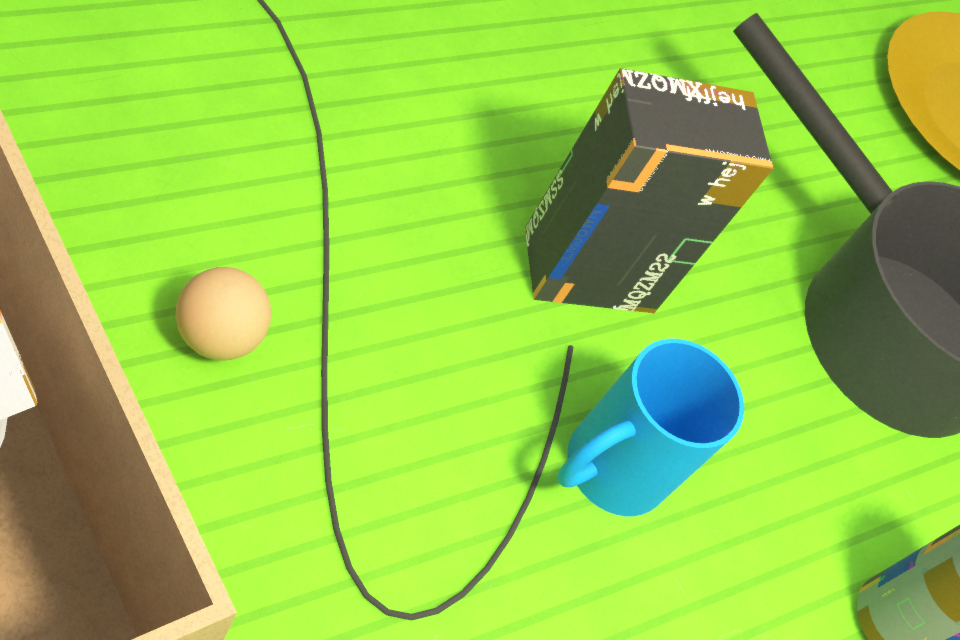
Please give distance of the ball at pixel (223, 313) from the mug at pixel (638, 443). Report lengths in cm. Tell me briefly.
approx 25.6 centimeters
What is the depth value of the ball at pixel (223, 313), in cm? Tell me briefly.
70.8 centimeters or so.
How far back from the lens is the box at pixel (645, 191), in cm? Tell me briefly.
That's 75.5 centimeters.
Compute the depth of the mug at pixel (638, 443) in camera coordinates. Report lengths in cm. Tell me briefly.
71.9 centimeters from the camera.
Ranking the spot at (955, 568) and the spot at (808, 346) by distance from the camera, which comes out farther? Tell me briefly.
My answer is the spot at (808, 346).
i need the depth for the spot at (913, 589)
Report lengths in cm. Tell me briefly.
About 74.6 centimeters from the camera.
